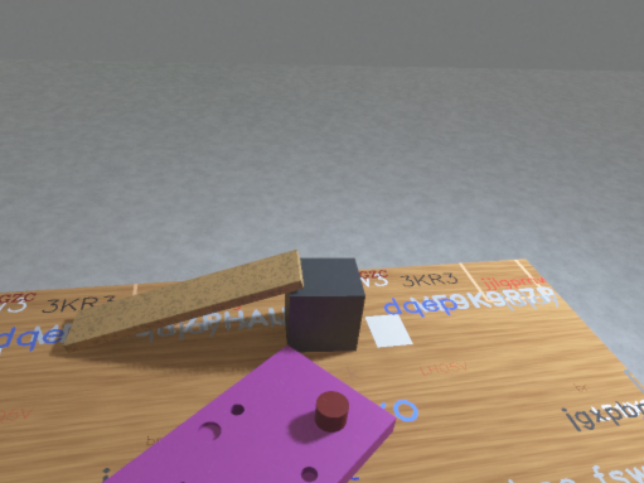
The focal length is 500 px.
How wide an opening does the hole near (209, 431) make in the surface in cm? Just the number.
1.8

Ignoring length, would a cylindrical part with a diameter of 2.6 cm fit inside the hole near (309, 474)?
no

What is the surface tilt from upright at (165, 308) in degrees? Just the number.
71

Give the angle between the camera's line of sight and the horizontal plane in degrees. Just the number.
32

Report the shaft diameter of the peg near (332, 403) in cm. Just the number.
2.5

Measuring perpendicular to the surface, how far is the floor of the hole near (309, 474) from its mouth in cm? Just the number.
0.7

